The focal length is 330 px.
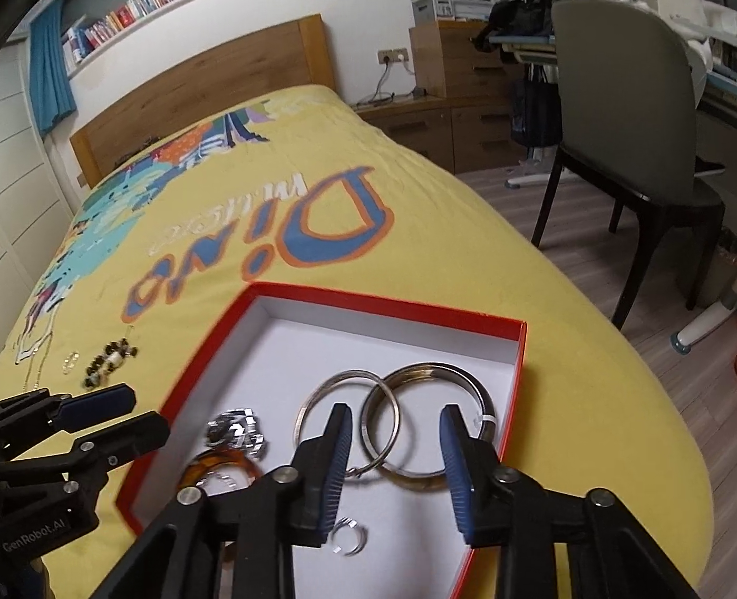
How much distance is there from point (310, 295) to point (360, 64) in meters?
1.765

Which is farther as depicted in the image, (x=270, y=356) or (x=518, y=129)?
(x=518, y=129)

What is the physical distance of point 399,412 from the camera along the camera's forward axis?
171 millimetres

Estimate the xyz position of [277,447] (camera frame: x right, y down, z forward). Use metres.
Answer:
(-0.058, 0.089, 0.179)

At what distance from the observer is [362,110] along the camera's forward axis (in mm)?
1326

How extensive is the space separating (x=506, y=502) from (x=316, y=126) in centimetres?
101.0

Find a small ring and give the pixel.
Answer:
(348, 537)

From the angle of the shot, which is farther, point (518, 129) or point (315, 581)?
point (518, 129)

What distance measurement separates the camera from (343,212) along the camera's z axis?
0.361 metres

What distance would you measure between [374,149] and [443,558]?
1.946ft

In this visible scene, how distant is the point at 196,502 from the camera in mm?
60

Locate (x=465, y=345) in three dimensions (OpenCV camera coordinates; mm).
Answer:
(57, 27, 185)

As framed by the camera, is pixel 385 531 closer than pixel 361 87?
Yes

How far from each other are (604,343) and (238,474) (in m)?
0.265

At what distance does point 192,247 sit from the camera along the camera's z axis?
0.387 meters

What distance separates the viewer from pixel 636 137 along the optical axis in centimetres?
43.4

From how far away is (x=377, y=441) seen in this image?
0.164m

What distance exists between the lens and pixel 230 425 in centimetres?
18.7
